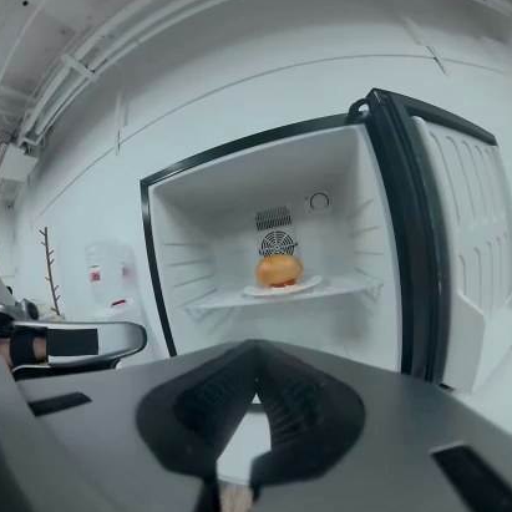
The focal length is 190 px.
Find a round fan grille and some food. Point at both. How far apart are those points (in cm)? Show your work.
Round fan grille: at (277, 242), depth ≈ 46.7 cm
Food: at (277, 270), depth ≈ 35.4 cm
Gap in the image plane ≈ 5.8 cm
Depth gap = 46.7 - 35.4 = 11.3 cm
Straight-line distance = √(gap in the image plane² + depth gap²) = √(5.8² + 11.3²) = 12.7 cm
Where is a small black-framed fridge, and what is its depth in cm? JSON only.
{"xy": [386, 196], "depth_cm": 22.3}
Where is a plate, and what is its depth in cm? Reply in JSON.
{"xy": [259, 293], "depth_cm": 32.2}
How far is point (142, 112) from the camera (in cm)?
116.7
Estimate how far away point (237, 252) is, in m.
0.497
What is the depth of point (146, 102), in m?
1.159
